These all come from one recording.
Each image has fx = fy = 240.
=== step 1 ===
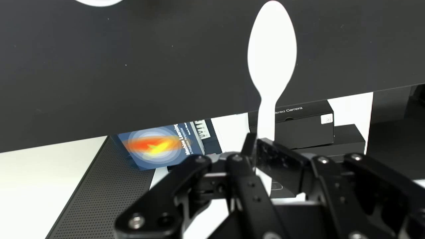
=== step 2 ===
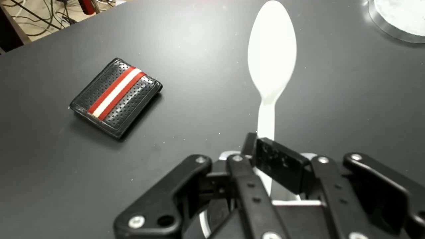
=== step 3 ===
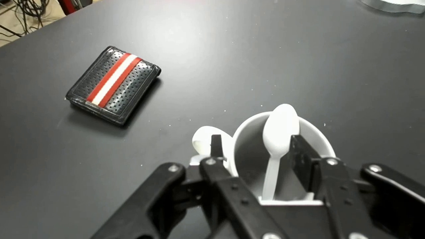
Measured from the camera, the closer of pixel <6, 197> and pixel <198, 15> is pixel <6, 197>.
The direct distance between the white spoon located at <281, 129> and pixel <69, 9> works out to 0.590 m.
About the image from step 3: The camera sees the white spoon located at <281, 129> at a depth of 0.197 m.
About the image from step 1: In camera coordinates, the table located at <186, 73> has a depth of 0.389 m.
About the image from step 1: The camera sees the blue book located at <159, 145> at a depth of 0.796 m.
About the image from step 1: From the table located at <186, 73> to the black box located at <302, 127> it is 0.358 m.
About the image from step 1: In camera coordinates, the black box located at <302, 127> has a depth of 0.610 m.
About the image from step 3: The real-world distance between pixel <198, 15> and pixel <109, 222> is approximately 0.429 m.
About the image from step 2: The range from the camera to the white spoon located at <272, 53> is 0.186 m.
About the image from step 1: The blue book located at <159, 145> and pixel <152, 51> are 0.474 m apart.
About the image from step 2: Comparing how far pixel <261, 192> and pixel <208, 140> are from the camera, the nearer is pixel <261, 192>.
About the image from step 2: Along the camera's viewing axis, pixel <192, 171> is 0.114 m out.
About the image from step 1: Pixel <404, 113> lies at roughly 0.767 m from the camera.
